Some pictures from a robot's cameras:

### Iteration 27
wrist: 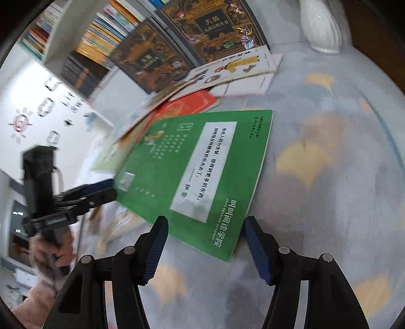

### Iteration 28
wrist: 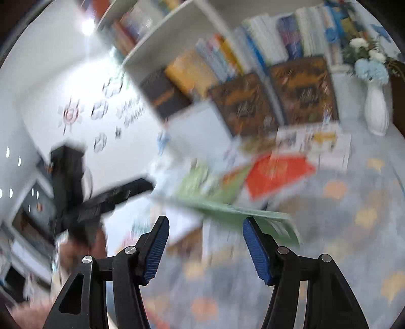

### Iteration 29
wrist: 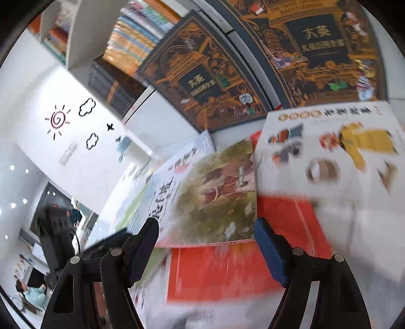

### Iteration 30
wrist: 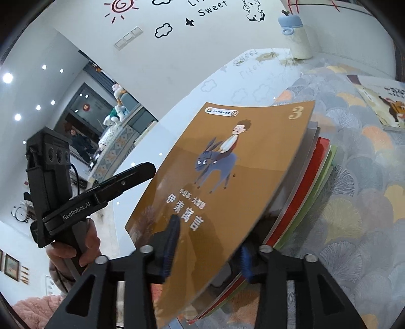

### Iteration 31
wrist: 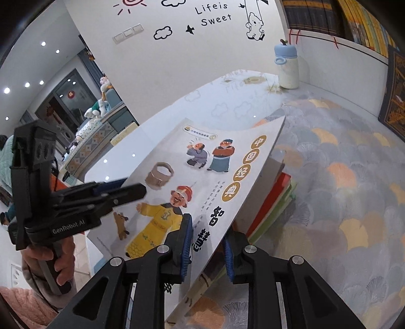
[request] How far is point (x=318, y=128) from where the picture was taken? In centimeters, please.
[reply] 23.1 cm
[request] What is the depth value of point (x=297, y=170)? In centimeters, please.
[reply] 20.0 cm
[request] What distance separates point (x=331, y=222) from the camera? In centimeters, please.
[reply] 14.2 cm
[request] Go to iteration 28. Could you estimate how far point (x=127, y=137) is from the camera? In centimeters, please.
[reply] 167.1 cm
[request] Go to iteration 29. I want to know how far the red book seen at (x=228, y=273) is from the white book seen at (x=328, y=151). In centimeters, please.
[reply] 15.9 cm
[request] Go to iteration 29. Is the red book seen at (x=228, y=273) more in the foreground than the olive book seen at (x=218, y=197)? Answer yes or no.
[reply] yes
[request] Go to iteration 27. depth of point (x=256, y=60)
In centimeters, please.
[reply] 23.6 cm
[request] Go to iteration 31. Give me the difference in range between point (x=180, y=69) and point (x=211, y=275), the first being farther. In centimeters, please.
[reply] 103.9 cm
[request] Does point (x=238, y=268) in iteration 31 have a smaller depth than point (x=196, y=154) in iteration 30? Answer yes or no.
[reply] yes
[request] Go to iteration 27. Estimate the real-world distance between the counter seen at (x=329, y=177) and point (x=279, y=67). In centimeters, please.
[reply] 22.3 cm
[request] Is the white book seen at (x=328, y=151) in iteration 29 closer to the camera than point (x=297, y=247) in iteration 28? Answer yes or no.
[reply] yes
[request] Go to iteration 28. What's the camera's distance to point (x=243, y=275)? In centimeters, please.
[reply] 21.5 cm
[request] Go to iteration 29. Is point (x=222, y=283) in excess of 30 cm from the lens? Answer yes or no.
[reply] no
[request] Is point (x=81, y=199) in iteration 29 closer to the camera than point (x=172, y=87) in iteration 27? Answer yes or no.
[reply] no
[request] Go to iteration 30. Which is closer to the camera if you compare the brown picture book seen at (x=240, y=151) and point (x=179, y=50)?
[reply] the brown picture book seen at (x=240, y=151)
